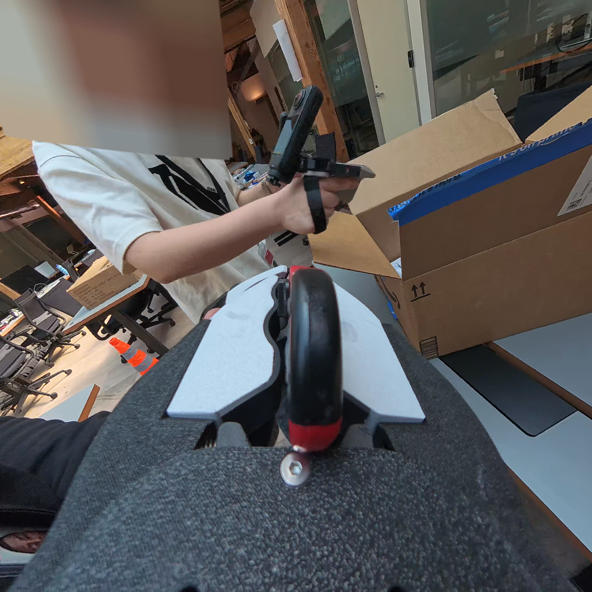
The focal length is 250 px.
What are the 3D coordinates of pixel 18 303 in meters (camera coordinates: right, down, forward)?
(-3.727, 0.106, 3.338)

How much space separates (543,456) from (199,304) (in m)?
0.760

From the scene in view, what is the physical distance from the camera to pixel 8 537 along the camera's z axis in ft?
0.733

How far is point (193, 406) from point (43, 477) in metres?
0.382

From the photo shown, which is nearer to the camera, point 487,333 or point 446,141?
point 487,333

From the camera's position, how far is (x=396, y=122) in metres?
3.612

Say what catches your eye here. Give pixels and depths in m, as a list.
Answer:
- white shirt (128,198): 0.471 m
- grey table (544,362): 0.498 m
- open cardboard box (480,256): 0.428 m
- orange cone (134,355): 1.631 m

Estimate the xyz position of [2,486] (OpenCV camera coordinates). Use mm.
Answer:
(-292, 189, 247)

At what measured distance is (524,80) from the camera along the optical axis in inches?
86.07

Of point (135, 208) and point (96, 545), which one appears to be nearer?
point (96, 545)

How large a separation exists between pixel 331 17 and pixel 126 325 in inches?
194.90

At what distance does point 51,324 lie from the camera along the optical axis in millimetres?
3689

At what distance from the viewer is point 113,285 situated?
2109 millimetres

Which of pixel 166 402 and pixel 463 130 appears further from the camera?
pixel 463 130

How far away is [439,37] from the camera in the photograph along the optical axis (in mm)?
2541

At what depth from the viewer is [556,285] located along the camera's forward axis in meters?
0.476

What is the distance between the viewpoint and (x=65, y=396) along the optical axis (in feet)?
9.014

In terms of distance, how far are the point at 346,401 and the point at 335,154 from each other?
2.512m
